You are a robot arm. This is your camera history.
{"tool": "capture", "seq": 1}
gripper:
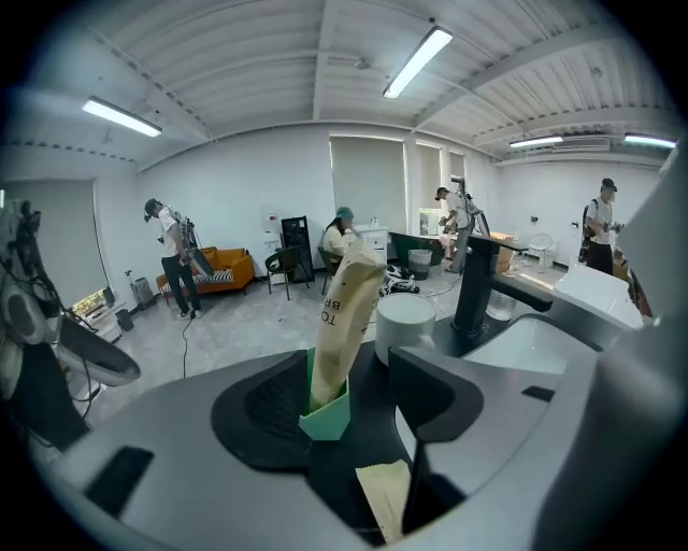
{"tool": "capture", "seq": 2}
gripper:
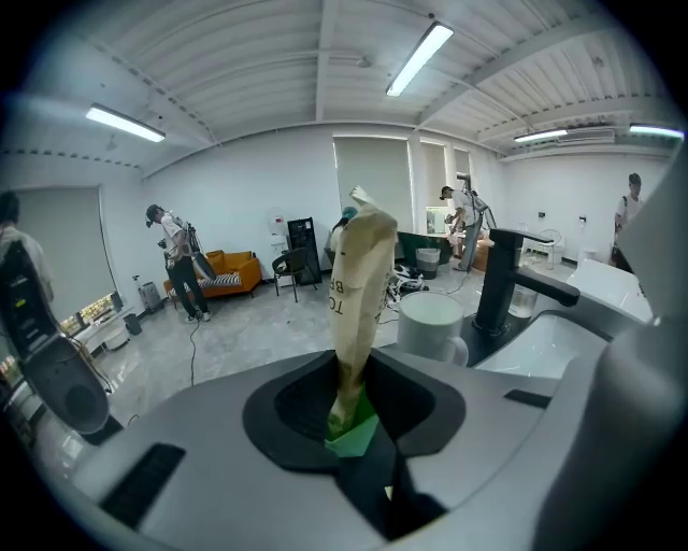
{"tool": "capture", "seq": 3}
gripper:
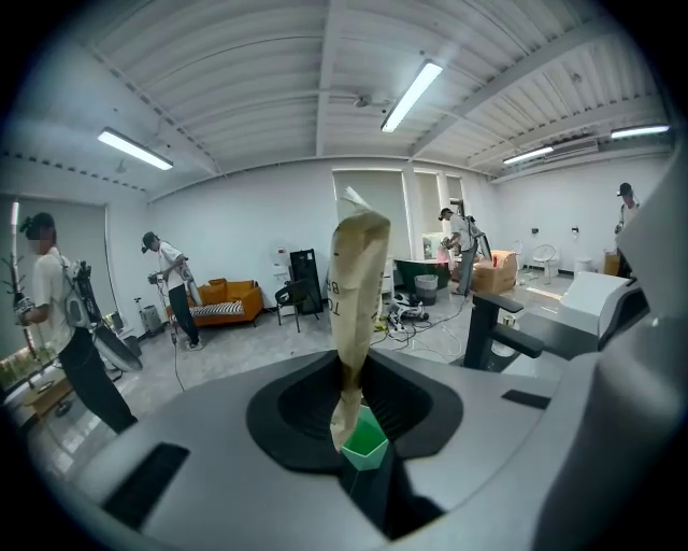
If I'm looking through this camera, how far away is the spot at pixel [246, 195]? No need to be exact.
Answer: 2.4 m
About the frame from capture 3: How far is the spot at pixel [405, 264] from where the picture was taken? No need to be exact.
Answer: 2.7 m
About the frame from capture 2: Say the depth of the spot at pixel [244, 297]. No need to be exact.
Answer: 2.3 m
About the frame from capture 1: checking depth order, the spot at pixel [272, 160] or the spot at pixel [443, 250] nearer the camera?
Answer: The spot at pixel [272, 160]
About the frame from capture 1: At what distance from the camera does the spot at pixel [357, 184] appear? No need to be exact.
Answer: 2.8 m
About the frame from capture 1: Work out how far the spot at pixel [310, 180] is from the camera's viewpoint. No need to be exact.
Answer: 2.5 m
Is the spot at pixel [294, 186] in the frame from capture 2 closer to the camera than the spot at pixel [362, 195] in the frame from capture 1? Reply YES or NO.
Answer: YES
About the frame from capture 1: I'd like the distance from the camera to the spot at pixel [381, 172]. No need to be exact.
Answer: 2.8 m
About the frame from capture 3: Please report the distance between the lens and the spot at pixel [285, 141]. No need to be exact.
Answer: 2.1 m
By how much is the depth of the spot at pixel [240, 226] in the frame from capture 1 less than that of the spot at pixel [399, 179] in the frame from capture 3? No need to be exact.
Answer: 0.7 m
